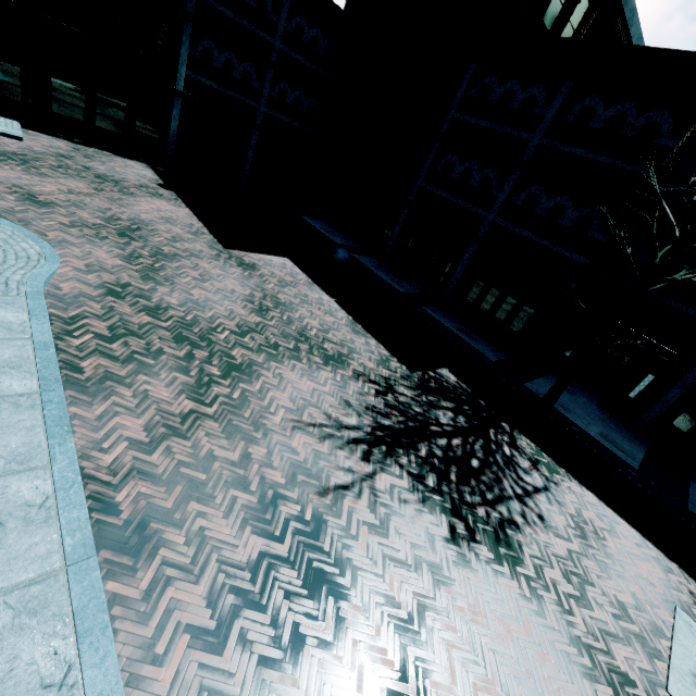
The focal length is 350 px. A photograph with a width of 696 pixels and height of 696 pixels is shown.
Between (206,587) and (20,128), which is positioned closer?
(206,587)

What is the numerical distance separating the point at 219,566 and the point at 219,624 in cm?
56

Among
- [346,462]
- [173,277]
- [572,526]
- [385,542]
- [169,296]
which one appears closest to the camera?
[385,542]

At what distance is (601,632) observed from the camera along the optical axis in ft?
17.0

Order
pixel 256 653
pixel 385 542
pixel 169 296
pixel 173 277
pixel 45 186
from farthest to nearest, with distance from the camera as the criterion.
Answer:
pixel 45 186
pixel 173 277
pixel 169 296
pixel 385 542
pixel 256 653

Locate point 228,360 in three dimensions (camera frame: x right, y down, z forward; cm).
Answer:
(-239, 25, 698)

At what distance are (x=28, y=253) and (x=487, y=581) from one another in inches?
411

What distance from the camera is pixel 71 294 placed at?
677 cm

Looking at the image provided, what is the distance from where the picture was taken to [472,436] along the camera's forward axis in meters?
8.18

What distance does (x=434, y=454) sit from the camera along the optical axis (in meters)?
7.09

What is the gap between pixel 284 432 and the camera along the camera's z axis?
597 cm

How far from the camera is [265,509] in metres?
4.69

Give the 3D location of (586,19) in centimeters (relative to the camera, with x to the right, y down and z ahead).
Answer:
(1036, -1428, 1510)

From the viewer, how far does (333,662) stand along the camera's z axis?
3.60 meters

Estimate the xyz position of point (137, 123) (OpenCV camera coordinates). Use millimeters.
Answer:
(-9883, -10547, 16344)

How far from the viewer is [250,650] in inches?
135

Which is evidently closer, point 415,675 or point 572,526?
point 415,675

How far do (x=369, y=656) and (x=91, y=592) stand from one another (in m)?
2.87

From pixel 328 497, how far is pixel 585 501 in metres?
6.28

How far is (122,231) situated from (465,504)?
1111 centimetres

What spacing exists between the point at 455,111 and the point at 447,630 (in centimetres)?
1684

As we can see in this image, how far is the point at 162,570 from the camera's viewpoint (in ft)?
12.1

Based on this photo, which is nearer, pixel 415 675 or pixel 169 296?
pixel 415 675
